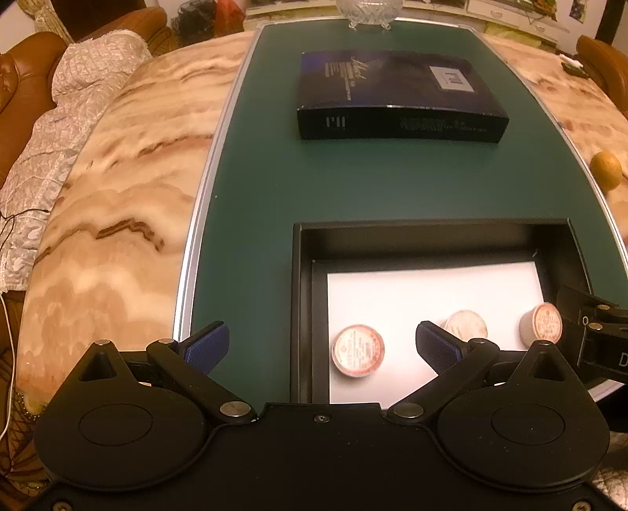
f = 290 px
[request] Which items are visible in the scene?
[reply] Table, two dark boxes, small round containers, glass bowl, brown seating, gripper, round yellowish object
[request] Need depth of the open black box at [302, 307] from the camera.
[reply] 20.5 centimetres
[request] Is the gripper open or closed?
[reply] The gripper is open.
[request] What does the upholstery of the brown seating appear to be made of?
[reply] Leather or imitation leather
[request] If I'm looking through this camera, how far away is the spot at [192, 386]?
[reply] 6.8 centimetres
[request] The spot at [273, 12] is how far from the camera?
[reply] 134.6 centimetres
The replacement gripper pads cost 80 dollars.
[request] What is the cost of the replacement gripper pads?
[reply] The replacement gripper pads cost 80 dollars.
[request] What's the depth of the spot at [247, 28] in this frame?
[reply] 139.7 centimetres
